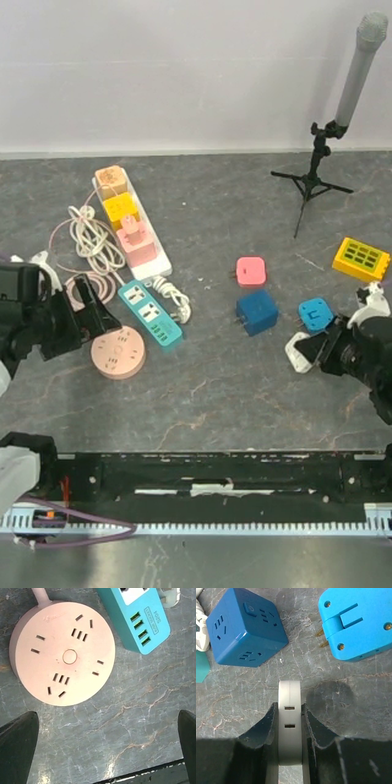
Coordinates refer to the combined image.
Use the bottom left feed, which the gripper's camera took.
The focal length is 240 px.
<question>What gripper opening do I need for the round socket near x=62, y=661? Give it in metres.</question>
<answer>roughly 0.102 metres</answer>
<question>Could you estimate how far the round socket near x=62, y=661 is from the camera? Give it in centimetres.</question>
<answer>roughly 22.7 centimetres</answer>
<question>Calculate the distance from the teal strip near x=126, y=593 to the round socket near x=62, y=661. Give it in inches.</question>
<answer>roughly 3.6 inches</answer>
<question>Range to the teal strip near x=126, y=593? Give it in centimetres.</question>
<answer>roughly 23.8 centimetres</answer>
